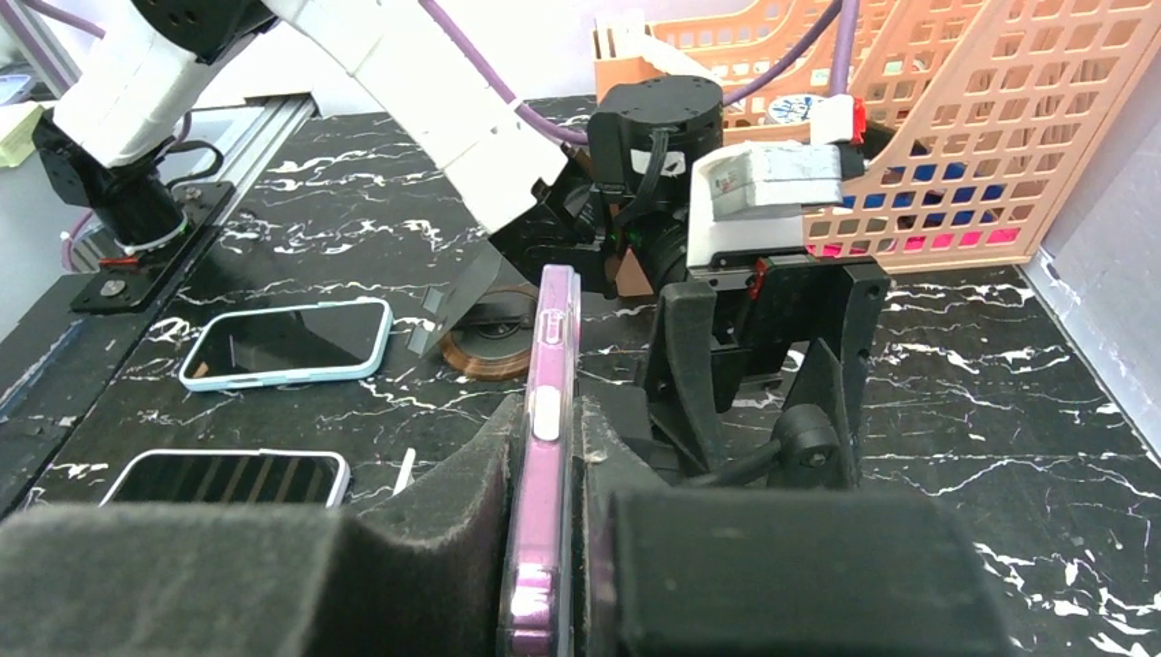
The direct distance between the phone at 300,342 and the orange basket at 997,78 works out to 50 cm.
